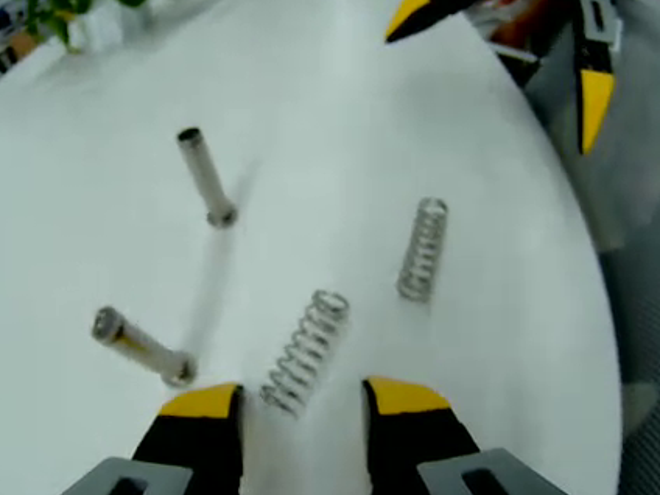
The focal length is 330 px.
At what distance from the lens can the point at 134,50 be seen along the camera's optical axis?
0.351m

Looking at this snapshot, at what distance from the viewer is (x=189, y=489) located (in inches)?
2.10

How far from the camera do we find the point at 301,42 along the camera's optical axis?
0.305m

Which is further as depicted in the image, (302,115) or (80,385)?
(302,115)

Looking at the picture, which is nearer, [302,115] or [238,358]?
[238,358]

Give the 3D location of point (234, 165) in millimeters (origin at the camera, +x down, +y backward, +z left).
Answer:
(-51, -196, 59)

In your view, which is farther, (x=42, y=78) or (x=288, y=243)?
(x=42, y=78)

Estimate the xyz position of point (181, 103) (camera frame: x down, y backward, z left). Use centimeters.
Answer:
(-12.4, -24.5, 12.6)

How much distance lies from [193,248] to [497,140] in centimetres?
21.0

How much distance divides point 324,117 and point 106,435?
9.14 inches

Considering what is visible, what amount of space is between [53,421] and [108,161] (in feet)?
0.625

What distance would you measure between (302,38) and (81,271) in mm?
315

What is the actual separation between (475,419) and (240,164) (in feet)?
0.617

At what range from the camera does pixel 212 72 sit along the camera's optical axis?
0.274 meters

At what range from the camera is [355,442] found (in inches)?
4.40

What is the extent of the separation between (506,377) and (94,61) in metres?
0.603

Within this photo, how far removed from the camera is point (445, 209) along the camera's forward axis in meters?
0.158

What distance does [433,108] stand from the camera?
0.747ft

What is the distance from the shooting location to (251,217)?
17.2 centimetres

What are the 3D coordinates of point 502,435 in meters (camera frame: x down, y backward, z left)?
(0.078, -0.108, -0.073)

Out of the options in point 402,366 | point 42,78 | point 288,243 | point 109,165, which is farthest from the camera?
point 42,78

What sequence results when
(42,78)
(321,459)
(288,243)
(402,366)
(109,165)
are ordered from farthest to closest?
(42,78)
(109,165)
(288,243)
(402,366)
(321,459)

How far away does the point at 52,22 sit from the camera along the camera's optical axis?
0.295 metres
